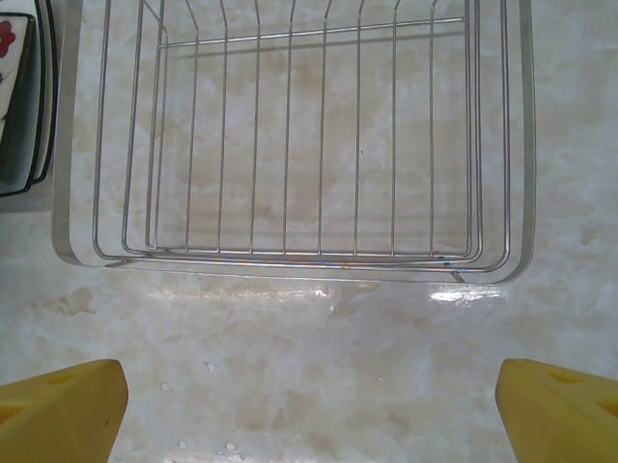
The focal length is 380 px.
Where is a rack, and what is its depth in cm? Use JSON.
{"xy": [310, 258], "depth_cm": 34.1}
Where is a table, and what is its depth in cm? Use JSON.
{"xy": [319, 376], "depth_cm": 33.2}
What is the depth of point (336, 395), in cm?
32.7
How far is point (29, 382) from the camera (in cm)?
7.7
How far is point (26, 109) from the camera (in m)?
0.38
